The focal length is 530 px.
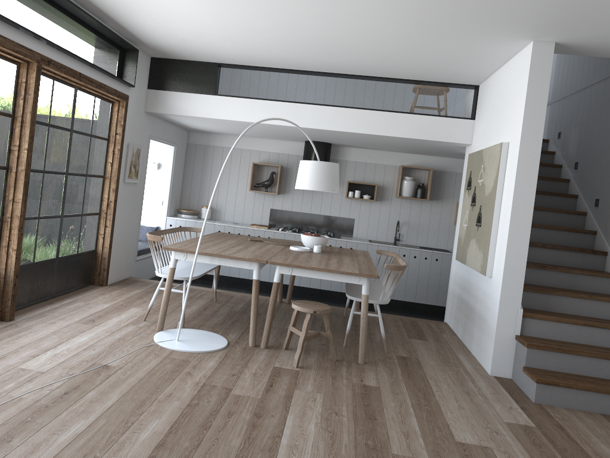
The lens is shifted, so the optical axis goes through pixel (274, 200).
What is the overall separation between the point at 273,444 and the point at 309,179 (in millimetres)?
2786

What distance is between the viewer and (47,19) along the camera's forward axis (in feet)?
15.2

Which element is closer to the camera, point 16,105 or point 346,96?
point 16,105

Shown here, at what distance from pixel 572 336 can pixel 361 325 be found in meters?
1.77

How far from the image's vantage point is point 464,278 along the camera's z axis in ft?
18.8

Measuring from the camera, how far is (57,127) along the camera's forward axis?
503 cm

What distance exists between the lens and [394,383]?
4.00 meters

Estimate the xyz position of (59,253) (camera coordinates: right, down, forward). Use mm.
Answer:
(-2183, 537, 5339)

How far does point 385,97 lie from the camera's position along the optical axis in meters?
6.39

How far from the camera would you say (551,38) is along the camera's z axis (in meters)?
4.31

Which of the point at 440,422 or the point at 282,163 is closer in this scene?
the point at 440,422

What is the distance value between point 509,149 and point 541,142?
32 centimetres

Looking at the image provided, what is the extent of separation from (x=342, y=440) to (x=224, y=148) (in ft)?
20.0

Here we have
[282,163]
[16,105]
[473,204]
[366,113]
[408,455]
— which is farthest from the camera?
[282,163]

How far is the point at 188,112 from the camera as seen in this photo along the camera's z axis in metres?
6.64

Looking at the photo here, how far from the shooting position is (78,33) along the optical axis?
517 cm

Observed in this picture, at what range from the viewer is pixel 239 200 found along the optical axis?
27.9 feet

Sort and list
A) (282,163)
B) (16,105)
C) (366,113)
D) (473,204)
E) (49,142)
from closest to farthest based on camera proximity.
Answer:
(16,105)
(49,142)
(473,204)
(366,113)
(282,163)

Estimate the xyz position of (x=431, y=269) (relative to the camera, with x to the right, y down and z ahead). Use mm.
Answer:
(2253, 981, 7544)

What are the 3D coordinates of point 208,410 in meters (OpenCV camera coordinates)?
(-0.39, 1.25, 3.14)

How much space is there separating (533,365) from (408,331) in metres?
1.64

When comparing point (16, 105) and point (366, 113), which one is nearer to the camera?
point (16, 105)

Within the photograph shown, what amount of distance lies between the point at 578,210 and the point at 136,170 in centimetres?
521
